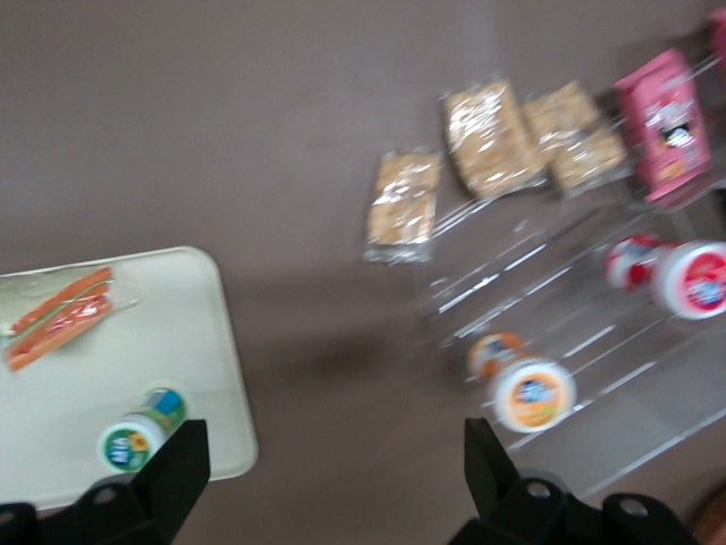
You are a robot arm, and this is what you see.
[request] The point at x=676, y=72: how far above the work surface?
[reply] Its height is 6.0cm.
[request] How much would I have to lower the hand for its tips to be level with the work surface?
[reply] The tips are 31.9cm up.
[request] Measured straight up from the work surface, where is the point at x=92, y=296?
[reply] It's 2.5cm up.
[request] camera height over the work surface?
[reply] It's 46.3cm up.
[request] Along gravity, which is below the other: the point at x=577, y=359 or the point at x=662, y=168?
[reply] It's the point at x=577, y=359.
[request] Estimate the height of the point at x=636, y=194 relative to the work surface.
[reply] It's 1.8cm up.
